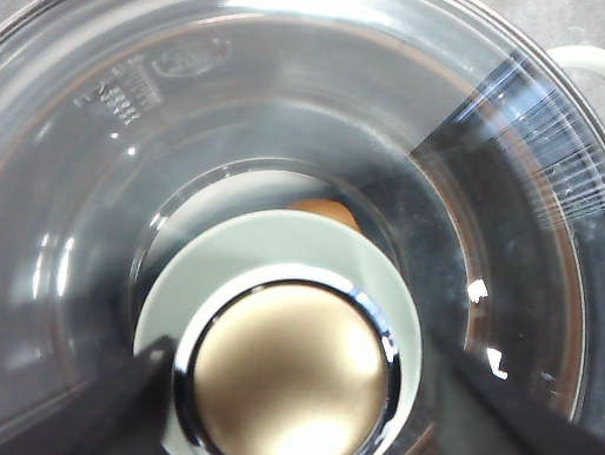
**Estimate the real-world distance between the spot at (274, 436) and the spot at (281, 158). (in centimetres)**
Roughly 17.0 centimetres

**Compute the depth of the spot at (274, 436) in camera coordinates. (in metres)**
Roughly 0.106 metres

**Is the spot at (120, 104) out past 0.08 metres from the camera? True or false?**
True

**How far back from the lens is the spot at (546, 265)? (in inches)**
Roughly 7.6 inches

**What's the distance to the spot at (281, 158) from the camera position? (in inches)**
Roughly 10.2 inches

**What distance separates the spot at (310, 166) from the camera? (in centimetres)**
Roughly 26.1 centimetres

